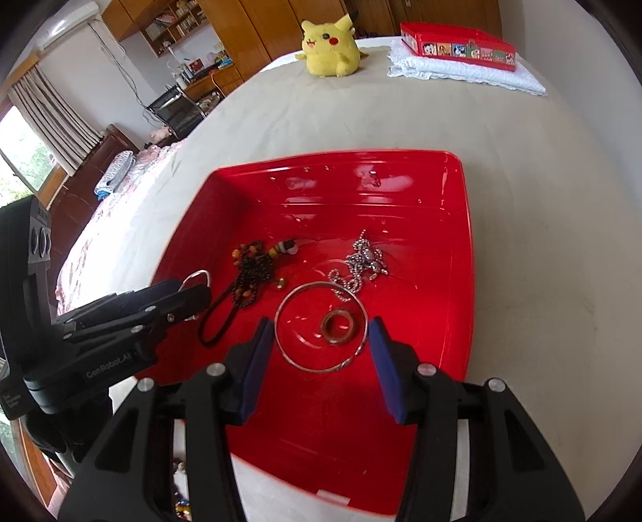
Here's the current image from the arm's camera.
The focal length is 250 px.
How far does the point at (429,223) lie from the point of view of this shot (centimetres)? It's about 20.5 cm away.
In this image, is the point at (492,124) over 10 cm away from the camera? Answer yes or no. yes
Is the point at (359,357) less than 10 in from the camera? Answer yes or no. yes
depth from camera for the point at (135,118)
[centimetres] Around 175.8 cm.
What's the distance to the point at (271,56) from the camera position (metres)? It's about 1.510 m away.
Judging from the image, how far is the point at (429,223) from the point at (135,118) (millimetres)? My estimate is 3095 mm.
